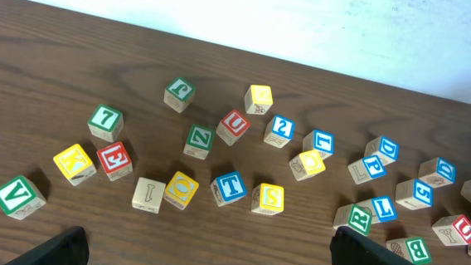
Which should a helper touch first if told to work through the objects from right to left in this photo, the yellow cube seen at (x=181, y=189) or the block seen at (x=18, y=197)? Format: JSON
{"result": "the yellow cube"}

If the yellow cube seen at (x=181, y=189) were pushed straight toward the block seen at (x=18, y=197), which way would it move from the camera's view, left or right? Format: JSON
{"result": "left"}

